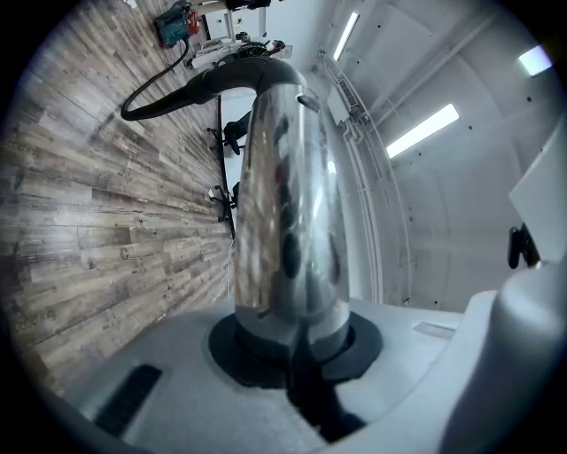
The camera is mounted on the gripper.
Depth of the spot at [203, 243] from the viewer?
a. 0.3 m
b. 0.8 m
c. 1.4 m
d. 0.5 m
c
Estimate how far the spot at [193, 270] lies from the spot at [172, 174] in the physical scene.
a. 1.7 m
b. 1.0 m
b
Which is nearer in depth, the spot at [193, 270] or the spot at [388, 259]?
a. the spot at [388, 259]
b. the spot at [193, 270]
b
Tell me how far into the scene the spot at [184, 205] sits, measured from the camera.
a. 1.2 m
b. 1.7 m
a
Give me the direct distance from the spot at [388, 259] to the spot at [214, 147].
a. 2.5 m
b. 4.2 m
c. 7.3 m
b
How far does the camera sit from the spot at [172, 174]?
a. 0.6 m
b. 1.0 m
b
How far away does the spot at [214, 147] sit from the point where this was shot?
a. 2.2 m
b. 4.0 m
a
In this picture, how far from the camera is the spot at [407, 223]?
a. 1.2 m
b. 2.2 m
b
